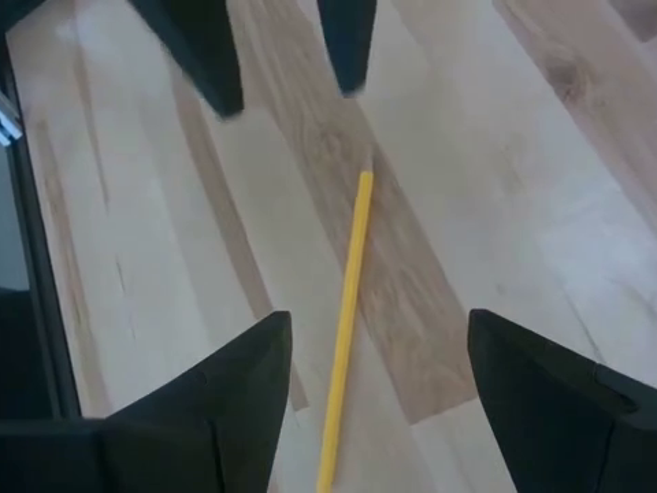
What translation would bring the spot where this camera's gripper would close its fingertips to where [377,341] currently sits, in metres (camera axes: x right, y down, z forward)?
(0.011, 0.028, 0.109)

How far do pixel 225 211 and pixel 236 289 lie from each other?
0.048 m

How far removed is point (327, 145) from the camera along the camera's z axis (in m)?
0.250

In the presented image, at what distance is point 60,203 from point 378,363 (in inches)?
9.73

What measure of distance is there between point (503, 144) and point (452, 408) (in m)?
0.129

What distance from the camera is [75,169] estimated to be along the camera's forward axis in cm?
31.3

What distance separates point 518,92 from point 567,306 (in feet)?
0.353

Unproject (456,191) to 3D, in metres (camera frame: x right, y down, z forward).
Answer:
(0.064, -0.028, 0.220)

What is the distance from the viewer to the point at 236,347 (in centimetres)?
8.4

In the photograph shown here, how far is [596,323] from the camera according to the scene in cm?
18.8

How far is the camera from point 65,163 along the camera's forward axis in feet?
1.042

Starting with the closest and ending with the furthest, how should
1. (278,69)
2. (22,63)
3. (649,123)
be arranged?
1. (649,123)
2. (278,69)
3. (22,63)

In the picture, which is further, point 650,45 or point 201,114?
point 201,114

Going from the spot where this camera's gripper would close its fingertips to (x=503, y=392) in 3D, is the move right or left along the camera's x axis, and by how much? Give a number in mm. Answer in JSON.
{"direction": "right", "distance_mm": 22}

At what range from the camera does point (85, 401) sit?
269 mm

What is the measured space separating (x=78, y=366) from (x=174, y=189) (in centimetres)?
12.5

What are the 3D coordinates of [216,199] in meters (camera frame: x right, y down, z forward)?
(-0.067, -0.028, 0.268)

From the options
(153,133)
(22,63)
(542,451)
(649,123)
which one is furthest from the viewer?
(22,63)

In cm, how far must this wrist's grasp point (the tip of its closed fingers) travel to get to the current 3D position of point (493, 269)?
11.8

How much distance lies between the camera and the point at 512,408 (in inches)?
3.27

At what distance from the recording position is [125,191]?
0.293 m

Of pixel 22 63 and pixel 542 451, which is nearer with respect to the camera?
pixel 542 451

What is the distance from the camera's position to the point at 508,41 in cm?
22.7

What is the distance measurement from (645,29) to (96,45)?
351mm

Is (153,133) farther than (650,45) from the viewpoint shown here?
Yes

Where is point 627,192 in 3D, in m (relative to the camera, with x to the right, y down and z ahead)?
(0.134, -0.024, 0.194)

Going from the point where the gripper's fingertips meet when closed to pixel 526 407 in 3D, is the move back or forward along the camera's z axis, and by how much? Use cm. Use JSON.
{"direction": "back", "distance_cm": 3.1}
